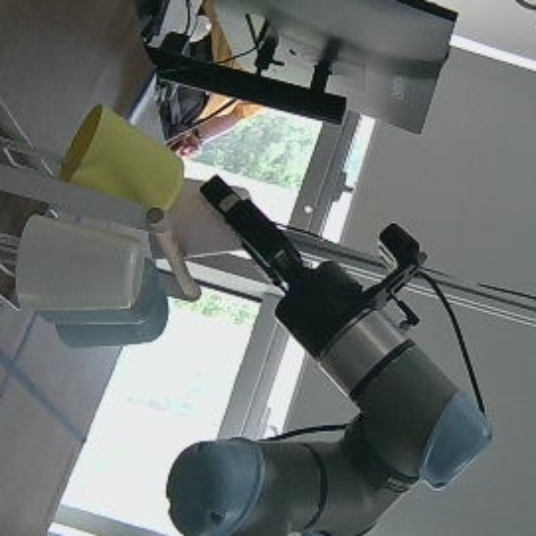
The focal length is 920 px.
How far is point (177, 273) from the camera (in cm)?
82.6
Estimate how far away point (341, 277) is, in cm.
78.1
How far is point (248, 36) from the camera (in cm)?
129.0
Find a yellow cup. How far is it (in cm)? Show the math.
Pixel: (113, 157)
Endpoints: (74, 139), (180, 182)
Span in pixels = √((180 − 74)² + (182 − 139)²) = 114 px
Actual span ≈ 9.1 cm
Depth = focal length × actual span ÷ span in pixels = 920 × 9.1 ÷ 114 = 73.4 cm
